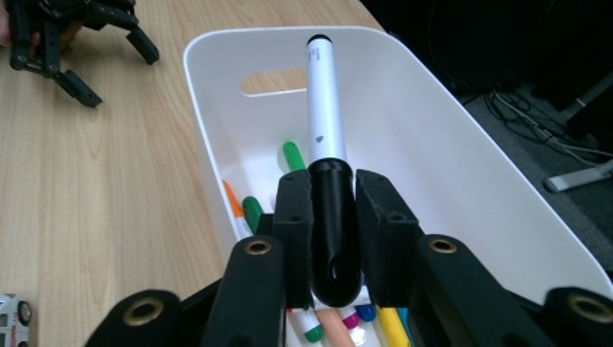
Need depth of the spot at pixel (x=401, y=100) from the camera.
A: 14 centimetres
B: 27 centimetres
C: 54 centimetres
B: 27 centimetres
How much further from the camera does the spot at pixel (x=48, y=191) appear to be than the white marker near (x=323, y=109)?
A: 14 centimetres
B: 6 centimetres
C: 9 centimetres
A: 14 centimetres
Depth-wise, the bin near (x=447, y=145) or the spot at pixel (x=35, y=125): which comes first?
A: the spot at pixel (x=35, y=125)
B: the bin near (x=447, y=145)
B: the bin near (x=447, y=145)
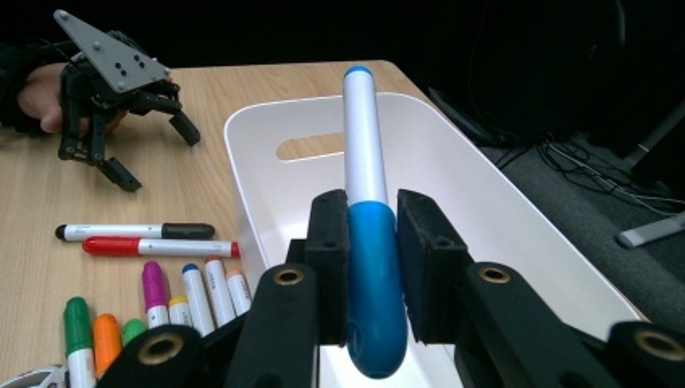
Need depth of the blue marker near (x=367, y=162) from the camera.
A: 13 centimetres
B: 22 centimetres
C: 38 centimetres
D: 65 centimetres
A: 13 centimetres
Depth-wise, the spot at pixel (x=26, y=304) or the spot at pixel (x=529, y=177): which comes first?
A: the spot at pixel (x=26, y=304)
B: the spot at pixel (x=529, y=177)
A: the spot at pixel (x=26, y=304)
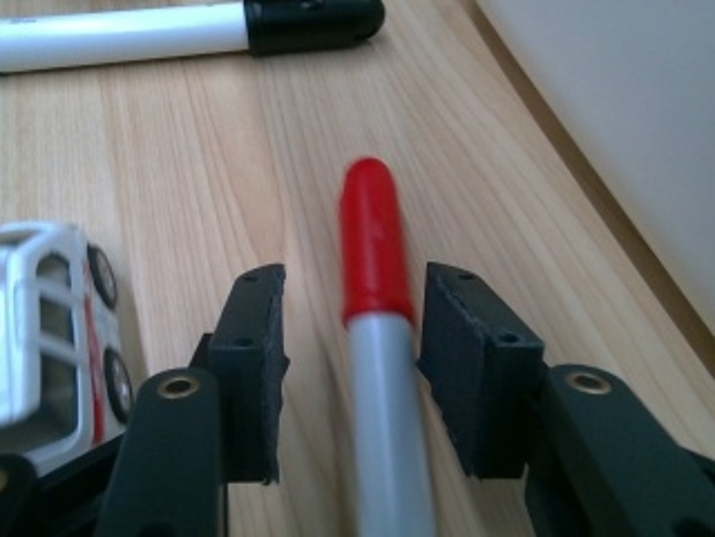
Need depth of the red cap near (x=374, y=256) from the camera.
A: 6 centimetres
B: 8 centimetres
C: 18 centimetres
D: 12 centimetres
D: 12 centimetres
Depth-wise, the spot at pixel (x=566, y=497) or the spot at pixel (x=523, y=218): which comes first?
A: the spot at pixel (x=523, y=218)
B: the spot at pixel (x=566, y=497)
B: the spot at pixel (x=566, y=497)
